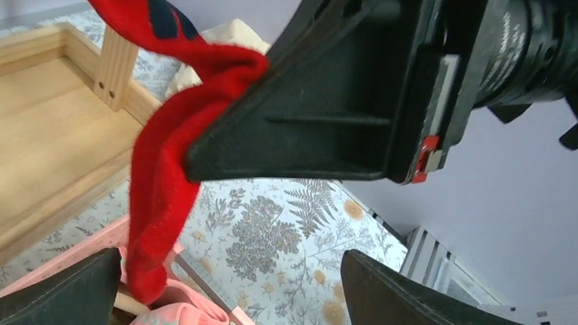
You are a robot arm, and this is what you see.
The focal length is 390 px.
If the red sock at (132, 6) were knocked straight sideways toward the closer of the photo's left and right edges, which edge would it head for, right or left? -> left
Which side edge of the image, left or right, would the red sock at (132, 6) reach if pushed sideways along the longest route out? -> right
